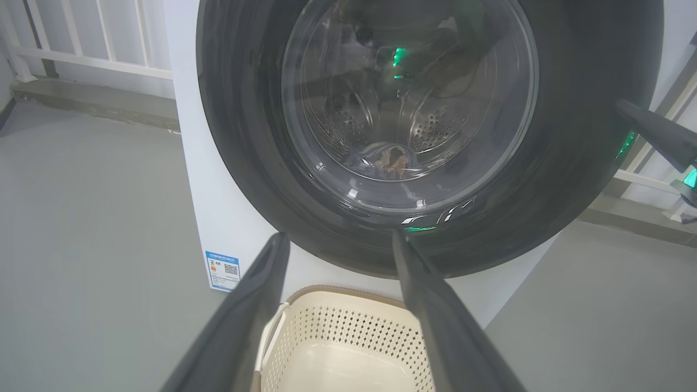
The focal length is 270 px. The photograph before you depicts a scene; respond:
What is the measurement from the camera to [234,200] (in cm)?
42.5

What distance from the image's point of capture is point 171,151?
3.388ft

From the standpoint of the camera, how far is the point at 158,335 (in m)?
0.479

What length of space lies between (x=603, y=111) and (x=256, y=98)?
1.283ft

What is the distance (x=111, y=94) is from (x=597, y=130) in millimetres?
1638

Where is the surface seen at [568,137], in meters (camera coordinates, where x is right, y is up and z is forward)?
(0.252, 0.062, 0.290)

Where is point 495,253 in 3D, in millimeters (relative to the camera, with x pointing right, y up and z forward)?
(209, -87, 365)

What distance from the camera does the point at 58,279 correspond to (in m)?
0.531

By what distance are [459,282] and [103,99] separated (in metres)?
1.518

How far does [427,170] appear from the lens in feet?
1.235

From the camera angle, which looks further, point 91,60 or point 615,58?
point 91,60

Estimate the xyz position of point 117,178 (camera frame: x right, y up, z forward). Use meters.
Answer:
(-0.751, 0.044, 0.840)

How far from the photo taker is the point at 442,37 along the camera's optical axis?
287 millimetres

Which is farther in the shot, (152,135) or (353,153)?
(152,135)

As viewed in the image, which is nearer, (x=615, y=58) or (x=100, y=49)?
(x=615, y=58)

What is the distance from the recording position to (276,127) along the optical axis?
35.1cm

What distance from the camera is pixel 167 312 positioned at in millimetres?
518

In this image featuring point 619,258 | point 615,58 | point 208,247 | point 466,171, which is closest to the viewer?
point 615,58

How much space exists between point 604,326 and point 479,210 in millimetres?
647

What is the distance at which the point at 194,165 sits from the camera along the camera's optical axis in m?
0.399

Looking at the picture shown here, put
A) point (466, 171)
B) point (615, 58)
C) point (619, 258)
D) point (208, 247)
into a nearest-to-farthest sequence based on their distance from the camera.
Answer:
point (615, 58), point (466, 171), point (208, 247), point (619, 258)

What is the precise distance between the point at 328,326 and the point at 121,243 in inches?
22.00

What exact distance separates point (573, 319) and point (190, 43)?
97.9cm
